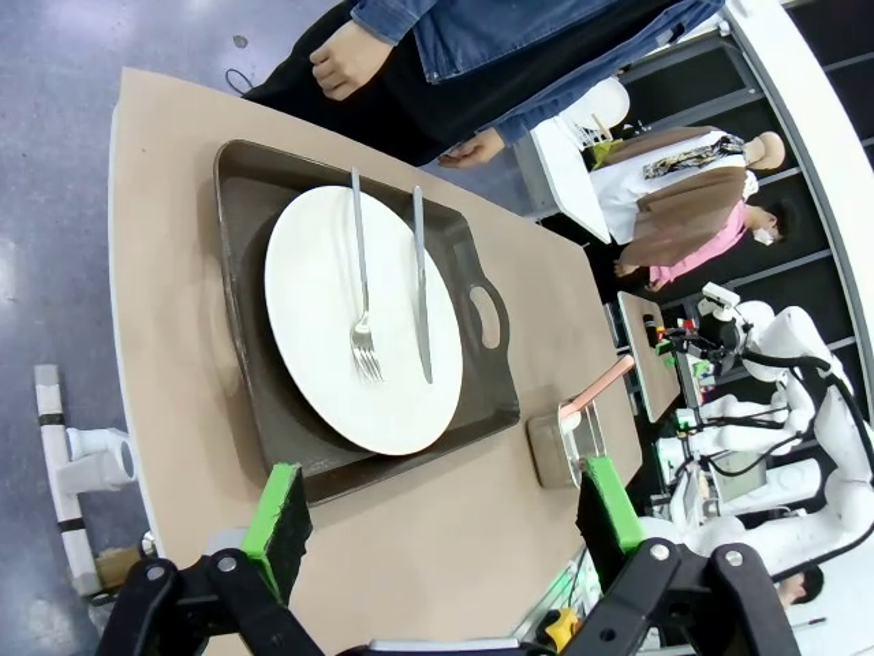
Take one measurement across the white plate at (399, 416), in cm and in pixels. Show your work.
Physical size ~ 25.0 cm
Opposite edges: (301, 195), (426, 446)
Apparent size = sqrt((426 - 301)**2 + (446 - 195)**2) = 280 px
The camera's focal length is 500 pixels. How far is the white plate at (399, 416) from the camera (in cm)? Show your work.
Distance = focal length * physical size / apparent size = 500 * 25.0 / 280 = 44.6 cm
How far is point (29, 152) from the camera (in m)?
0.891
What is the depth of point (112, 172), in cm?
28.5
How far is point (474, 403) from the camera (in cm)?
58.3
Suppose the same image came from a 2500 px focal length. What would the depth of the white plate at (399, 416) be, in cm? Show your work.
Distance = focal length * physical size / apparent size = 2500 * 25.0 / 280 = 223.2 cm
